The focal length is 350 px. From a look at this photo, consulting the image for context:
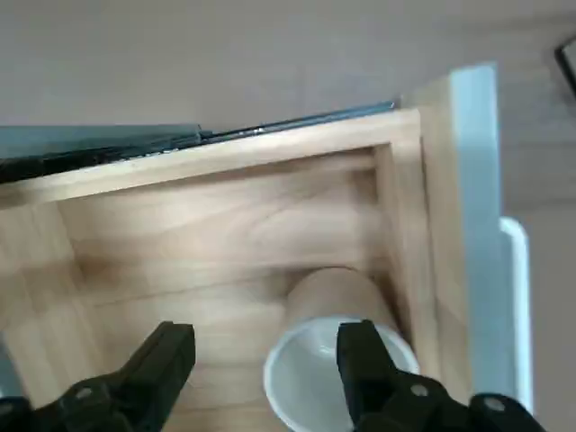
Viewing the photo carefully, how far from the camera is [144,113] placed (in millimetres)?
441

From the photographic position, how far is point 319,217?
0.914ft

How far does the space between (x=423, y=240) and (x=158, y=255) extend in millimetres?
218

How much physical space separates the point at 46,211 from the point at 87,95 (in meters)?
0.235

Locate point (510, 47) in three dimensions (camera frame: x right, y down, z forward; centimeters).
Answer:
(24.3, -19.0, 38.1)

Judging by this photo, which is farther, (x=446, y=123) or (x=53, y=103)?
(x=53, y=103)

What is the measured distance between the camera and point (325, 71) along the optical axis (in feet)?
1.333

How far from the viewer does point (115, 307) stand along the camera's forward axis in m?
0.317

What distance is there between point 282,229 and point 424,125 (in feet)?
0.489

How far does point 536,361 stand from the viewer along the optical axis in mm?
479

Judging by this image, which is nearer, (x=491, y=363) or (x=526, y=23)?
(x=491, y=363)

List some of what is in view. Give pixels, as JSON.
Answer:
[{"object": "cup", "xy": [331, 297]}]

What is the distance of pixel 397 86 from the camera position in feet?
1.322

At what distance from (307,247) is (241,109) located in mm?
224

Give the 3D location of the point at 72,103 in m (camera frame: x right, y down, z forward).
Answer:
(-0.282, -0.151, 0.447)

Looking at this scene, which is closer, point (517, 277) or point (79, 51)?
point (517, 277)

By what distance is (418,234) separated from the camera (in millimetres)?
184

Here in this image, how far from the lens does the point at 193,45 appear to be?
41.3cm
